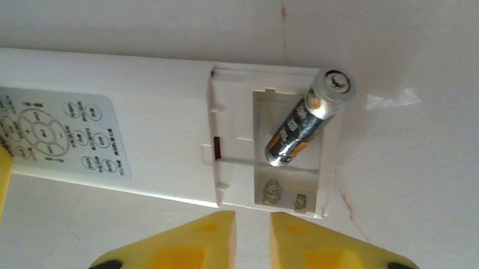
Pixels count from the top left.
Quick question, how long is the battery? 1.4 inches
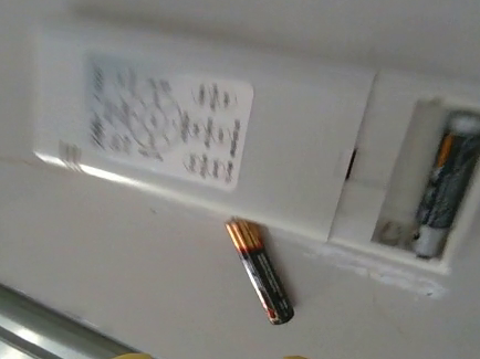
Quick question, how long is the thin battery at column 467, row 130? 1.7 inches
